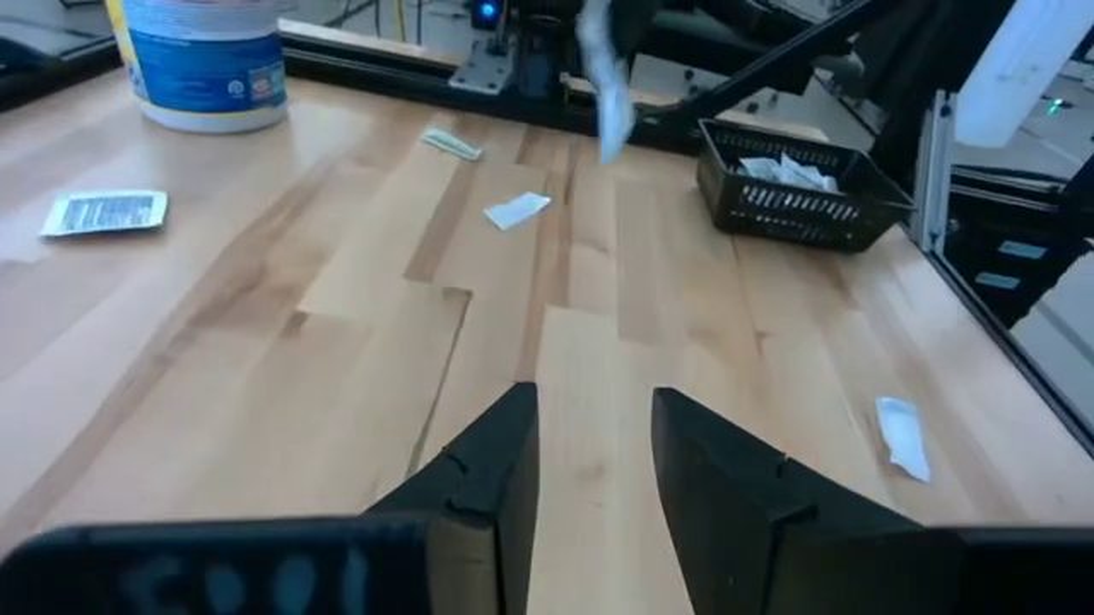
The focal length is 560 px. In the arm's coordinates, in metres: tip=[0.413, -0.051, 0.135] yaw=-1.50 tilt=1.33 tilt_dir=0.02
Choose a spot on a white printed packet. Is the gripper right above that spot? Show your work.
White printed packet: at (111, 210)
Where the gripper would land: below the image
Gap right in the image ~ -0.253 m
Gap up in the image ~ 0.218 m
Image right, in the arm's axes = (cos(yaw), sin(yaw)) = (cos(-1.50), sin(-1.50)) = (0.071, -0.997)
Image up, in the arm's axes = (-sin(yaw), cos(yaw)) = (0.997, 0.071)
Move = gap right * image right + gap up * image up = -0.253 * (0.071, -0.997) + 0.218 * (0.997, 0.071) = (0.199, 0.268) m
Goal = tip + move = (0.413, -0.051) + (0.199, 0.268) = (0.612, 0.217) m
Length of the move = sqrt(0.199**2 + 0.268**2) = 0.334 m
Lined up (within 0.02 m)? 0.334 >= 0.02, so no
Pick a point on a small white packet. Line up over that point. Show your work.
Small white packet: at (506, 214)
Where the gripper would land: below the image
Gap right in the image ~ -0.025 m
Gap up in the image ~ 0.295 m
Image right, in the arm's axes = (cos(yaw), sin(yaw)) = (cos(-1.50), sin(-1.50)) = (0.071, -0.997)
Image up, in the arm's axes = (-sin(yaw), cos(yaw)) = (0.997, 0.071)
Move = gap right * image right + gap up * image up = -0.025 * (0.071, -0.997) + 0.295 * (0.997, 0.071) = (0.292, 0.046) m
Goal = tip + move = (0.413, -0.051) + (0.292, 0.046) = (0.705, -0.005) m
Length of the move = sqrt(0.292**2 + 0.046**2) = 0.296 m
Lined up to begin with (within 0.02 m)? 0.296 >= 0.02, so no
